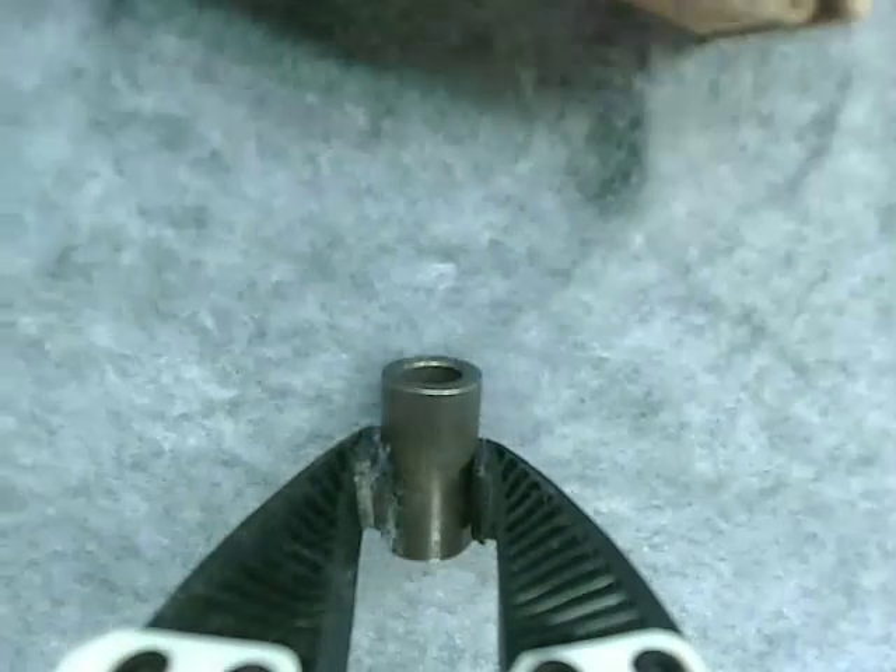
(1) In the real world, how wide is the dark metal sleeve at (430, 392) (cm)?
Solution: 1.4 centimeters.
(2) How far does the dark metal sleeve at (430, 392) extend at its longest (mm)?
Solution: 36 millimeters.
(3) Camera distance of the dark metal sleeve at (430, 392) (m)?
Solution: 0.105 meters.
